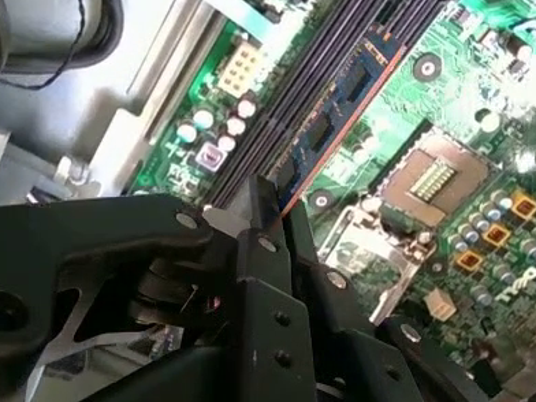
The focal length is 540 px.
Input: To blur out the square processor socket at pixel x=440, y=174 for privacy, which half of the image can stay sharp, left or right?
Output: left
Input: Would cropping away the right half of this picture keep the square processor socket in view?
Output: no
